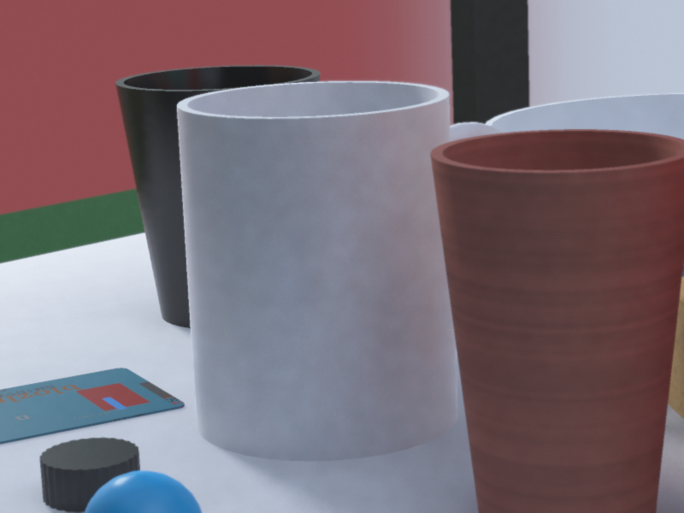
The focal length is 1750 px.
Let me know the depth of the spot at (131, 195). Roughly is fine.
It's about 5800 mm away.

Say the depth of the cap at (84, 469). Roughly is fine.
Estimated at 471 mm.

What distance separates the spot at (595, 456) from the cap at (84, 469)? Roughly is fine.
Estimated: 138 mm.

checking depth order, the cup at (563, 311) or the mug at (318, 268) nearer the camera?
The cup is nearer.

